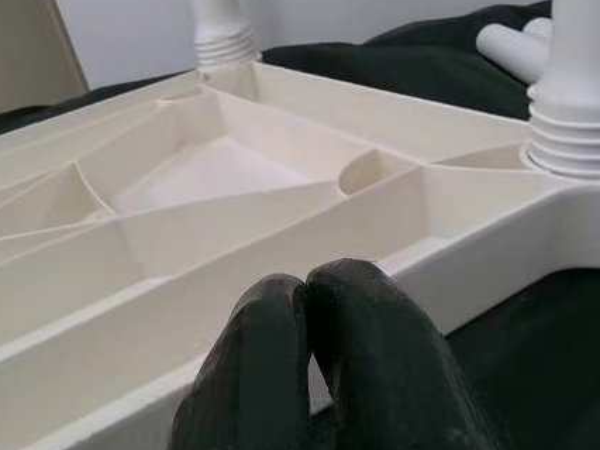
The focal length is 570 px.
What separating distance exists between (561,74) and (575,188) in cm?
4.0

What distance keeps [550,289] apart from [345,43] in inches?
16.58

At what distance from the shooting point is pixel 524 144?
22.5 centimetres

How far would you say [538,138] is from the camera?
0.689 ft

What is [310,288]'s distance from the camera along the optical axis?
0.09 meters

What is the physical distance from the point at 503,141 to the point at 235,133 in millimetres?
211

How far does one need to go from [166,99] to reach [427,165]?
24.1 cm

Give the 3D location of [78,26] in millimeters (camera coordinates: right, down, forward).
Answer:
(-262, -234, 658)

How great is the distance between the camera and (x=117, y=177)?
1.168 ft

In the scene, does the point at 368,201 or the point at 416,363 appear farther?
the point at 368,201

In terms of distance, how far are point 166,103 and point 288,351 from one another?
355mm

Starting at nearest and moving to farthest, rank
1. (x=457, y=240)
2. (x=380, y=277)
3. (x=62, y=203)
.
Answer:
(x=380, y=277)
(x=457, y=240)
(x=62, y=203)

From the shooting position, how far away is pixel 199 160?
1.285ft

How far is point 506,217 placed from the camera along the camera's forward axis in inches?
7.70

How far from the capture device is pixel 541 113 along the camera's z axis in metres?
0.21

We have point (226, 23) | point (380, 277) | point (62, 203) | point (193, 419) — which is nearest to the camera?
point (193, 419)

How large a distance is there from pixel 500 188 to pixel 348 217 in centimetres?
5.5

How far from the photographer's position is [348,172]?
0.26m

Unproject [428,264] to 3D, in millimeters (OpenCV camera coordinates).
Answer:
(40, 12, 179)

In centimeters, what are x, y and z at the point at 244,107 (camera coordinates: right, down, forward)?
(-3.7, -7.8, 37.8)

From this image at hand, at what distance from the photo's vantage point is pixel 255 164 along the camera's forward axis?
368 mm

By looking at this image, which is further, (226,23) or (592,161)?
(226,23)
